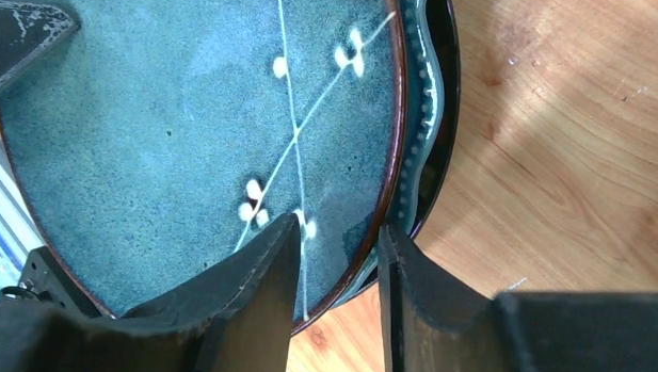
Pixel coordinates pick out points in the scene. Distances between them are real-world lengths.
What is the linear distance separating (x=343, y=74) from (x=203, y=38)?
0.214 ft

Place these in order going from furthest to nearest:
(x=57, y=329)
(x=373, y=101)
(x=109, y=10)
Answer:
(x=109, y=10) > (x=373, y=101) > (x=57, y=329)

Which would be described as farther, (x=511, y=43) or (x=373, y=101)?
(x=511, y=43)

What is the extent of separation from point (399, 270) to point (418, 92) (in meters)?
0.060

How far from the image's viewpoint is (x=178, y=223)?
0.201 m

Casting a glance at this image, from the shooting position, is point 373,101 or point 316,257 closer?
point 373,101

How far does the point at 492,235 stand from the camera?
182 millimetres

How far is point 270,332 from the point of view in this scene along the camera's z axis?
0.352 feet

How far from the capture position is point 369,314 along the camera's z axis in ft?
0.730

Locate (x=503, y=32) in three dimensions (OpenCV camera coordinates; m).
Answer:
(0.064, -0.056, 0.161)

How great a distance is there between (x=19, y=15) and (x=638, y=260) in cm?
26.3

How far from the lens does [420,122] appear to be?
13.5 centimetres

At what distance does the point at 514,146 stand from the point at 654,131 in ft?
0.148

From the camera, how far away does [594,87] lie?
15.1 cm

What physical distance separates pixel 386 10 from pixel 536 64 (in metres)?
0.066

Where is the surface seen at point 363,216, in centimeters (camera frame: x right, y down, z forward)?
(1.1, 1.0, 14.6)

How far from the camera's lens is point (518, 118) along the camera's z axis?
0.544ft

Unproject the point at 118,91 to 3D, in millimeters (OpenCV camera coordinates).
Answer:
(-91, -41, 202)

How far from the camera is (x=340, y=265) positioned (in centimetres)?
15.4

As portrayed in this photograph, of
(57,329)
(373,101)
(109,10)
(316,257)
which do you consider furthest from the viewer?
(109,10)

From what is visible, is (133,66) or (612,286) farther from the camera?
(133,66)

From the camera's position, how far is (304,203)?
161 millimetres
